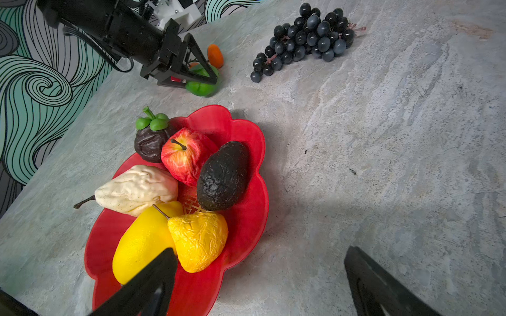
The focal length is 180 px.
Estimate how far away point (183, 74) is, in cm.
28.3
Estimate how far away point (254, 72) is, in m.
0.32
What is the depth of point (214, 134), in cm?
27.5
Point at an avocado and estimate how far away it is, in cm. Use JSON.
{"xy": [223, 175], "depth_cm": 19.1}
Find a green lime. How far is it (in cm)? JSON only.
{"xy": [201, 87], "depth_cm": 34.5}
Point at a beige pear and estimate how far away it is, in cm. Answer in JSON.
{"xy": [137, 188], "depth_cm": 22.0}
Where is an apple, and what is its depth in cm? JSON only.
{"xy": [183, 156], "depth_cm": 21.0}
